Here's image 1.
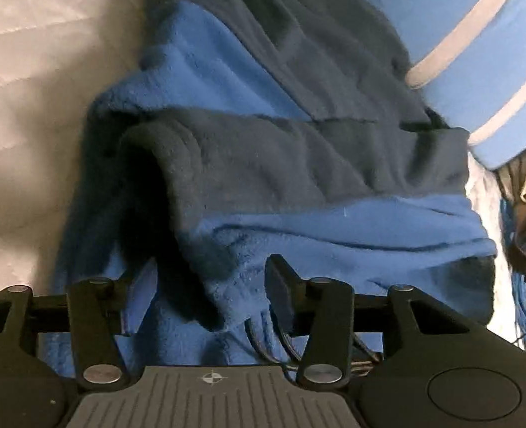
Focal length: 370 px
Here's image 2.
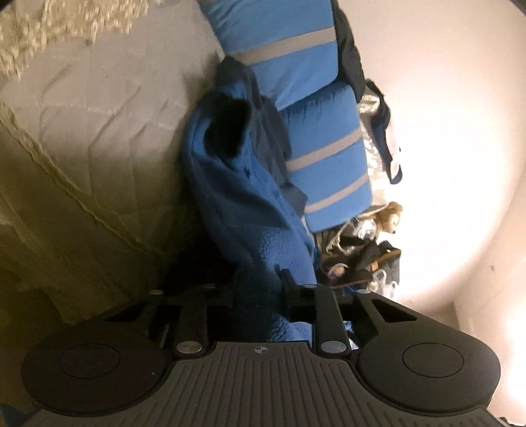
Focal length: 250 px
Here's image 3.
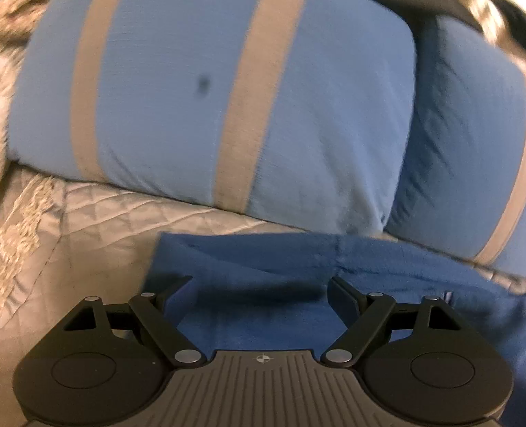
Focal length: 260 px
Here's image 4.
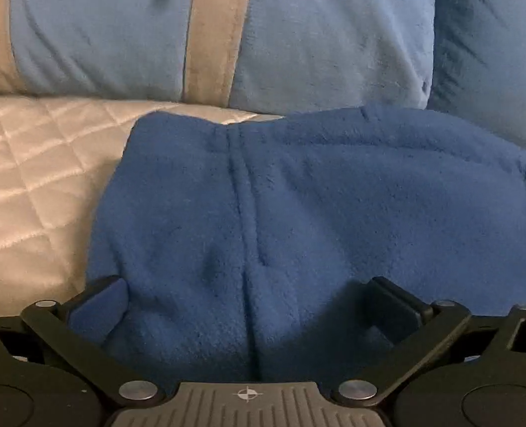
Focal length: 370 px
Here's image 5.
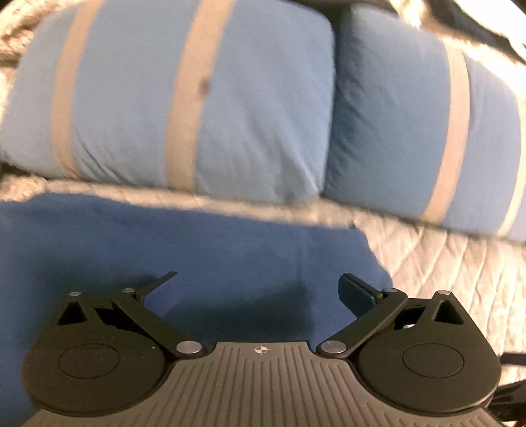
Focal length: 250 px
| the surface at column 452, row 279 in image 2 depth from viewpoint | 221.7 centimetres |
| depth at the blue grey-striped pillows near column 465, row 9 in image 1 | 40.5 centimetres |
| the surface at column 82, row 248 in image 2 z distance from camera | 13.2 centimetres |
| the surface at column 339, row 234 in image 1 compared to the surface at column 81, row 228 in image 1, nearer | The surface at column 81, row 228 in image 1 |
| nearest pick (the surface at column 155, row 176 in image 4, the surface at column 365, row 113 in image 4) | The surface at column 155, row 176 in image 4 |
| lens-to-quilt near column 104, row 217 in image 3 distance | 27.9 centimetres |
